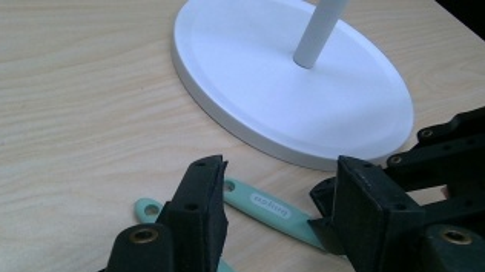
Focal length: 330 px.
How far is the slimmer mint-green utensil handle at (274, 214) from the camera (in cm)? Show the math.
Physical size ≈ 1.5 cm
Endpoints: (270, 224), (282, 201)
Size in the image = sqrt((282 - 270)^2 + (224 - 201)^2) = 26 px
Distance from the camera = focal length * physical size / size in the image = 330 * 1.5 / 26 = 19.0 cm
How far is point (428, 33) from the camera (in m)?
0.44
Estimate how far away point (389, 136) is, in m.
0.26
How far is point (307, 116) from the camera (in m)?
0.24
